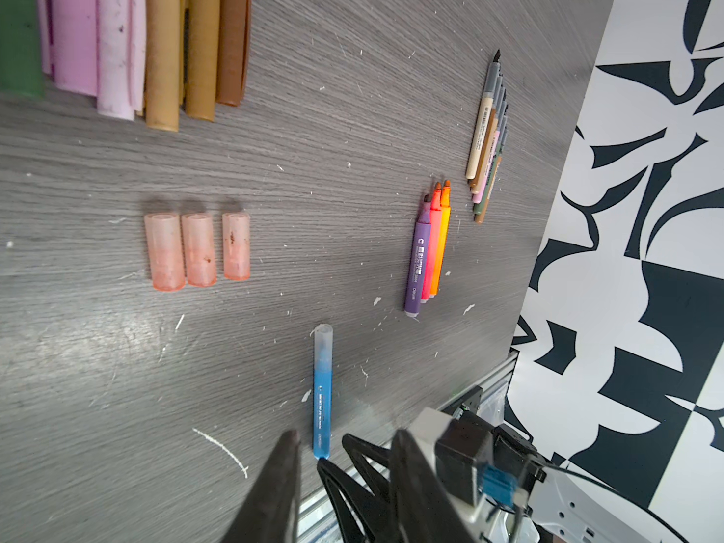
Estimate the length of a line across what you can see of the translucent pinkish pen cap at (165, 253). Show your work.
Real size ≈ 3.7 cm
Edge pixels: (161, 213), (170, 290)
Size in pixels = √((170 - 161)² + (290 - 213)²) = 78 px
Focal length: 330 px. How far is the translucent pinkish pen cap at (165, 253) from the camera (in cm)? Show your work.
Distance from the camera = focal length · real size / size in pixels = 330 · 3.7 / 78 = 15.7 cm
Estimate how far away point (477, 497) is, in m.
0.19
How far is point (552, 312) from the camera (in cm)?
72.2
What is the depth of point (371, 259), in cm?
30.0
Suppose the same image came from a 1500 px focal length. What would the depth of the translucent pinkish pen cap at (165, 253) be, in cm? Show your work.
Distance from the camera = focal length · real size / size in pixels = 1500 · 3.7 / 78 = 71.2 cm
